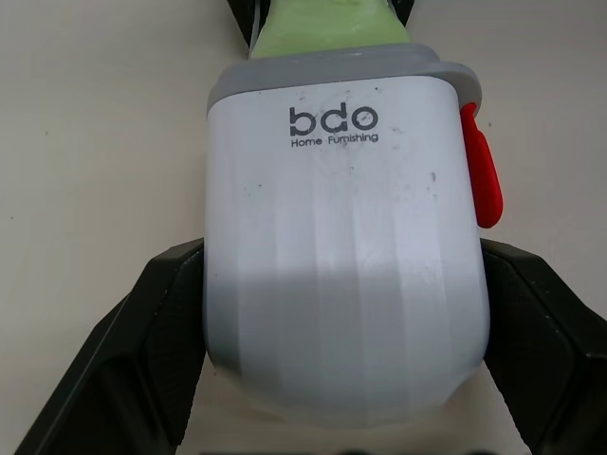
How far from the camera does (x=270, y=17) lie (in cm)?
11.1

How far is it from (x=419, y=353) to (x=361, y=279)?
1.7 centimetres

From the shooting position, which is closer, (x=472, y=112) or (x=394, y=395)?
(x=394, y=395)

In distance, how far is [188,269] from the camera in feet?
0.260

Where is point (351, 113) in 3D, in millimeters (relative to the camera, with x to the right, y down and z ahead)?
(10, -24, 80)

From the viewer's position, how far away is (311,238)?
0.072m

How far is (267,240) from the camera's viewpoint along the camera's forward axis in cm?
7.3

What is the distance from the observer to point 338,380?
0.223 feet

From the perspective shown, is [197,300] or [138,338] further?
[197,300]

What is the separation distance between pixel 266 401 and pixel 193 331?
0.83 inches

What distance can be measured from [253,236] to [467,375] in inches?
1.99

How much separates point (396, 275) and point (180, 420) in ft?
0.166

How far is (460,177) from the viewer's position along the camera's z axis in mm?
79

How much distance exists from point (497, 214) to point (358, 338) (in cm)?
4.6

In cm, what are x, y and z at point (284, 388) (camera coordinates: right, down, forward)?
(-0.4, 3.1, 7.0)

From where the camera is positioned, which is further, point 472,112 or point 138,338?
point 472,112

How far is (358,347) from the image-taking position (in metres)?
0.068

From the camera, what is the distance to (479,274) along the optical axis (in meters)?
0.073

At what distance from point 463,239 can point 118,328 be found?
65mm

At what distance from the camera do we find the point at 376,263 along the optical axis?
0.229 ft

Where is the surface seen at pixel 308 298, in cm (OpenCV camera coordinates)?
(0.1, 1.4, 6.9)
